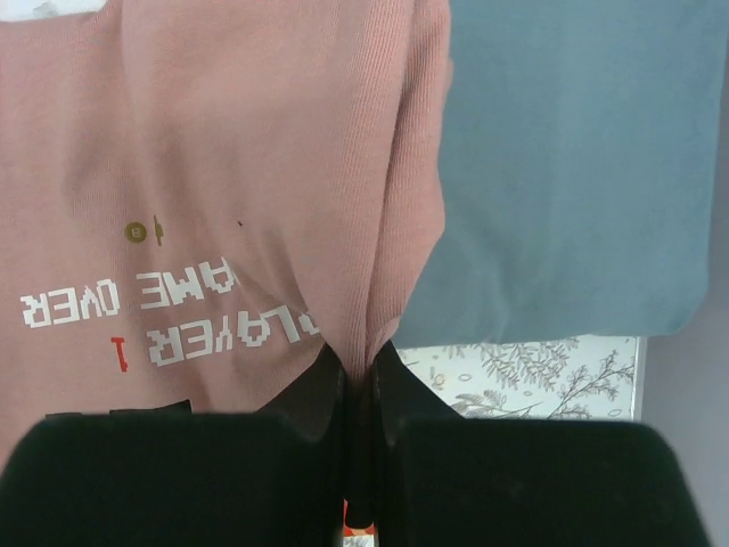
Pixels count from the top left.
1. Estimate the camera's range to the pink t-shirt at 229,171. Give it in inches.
6.5 inches
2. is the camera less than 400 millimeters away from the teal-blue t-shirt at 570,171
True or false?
true
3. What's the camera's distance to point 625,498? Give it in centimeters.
3.0 centimeters
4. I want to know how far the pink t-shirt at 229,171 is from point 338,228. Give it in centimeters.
7.2 centimeters
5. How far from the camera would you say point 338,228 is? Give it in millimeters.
113 millimeters
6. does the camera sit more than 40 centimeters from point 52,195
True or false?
false
